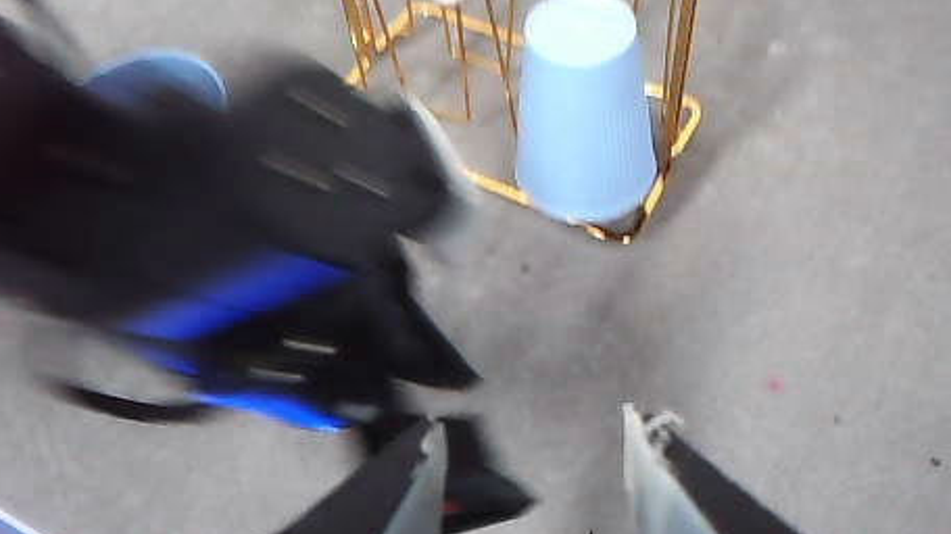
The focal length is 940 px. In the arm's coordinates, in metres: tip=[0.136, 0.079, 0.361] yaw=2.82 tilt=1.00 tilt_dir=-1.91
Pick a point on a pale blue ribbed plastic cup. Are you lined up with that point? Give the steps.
Pale blue ribbed plastic cup: pixel (587, 167)
Going straight down, the gripper lands: below the image
Offset right in the image ≈ 0.025 m
Offset up in the image ≈ 0.283 m
Image right, in the arm's axes = (cos(yaw), sin(yaw)) = (cos(2.82), sin(2.82)) = (-0.949, 0.316)
Image up, in the arm's axes = (-sin(yaw), cos(yaw)) = (-0.316, -0.949)
Move = offset right × image right + offset up × image up = 0.025 × (-0.949, 0.316) + 0.283 × (-0.316, -0.949) = (-0.113, -0.261) m
Target = tip + move = (0.136, 0.079) + (-0.113, -0.261) = (0.023, -0.182) m
Length of the move = √((-0.113)² + (-0.261)²) = 0.284 m
Lined up (within 0.02 m)? 0.284 ≥ 0.02, so no
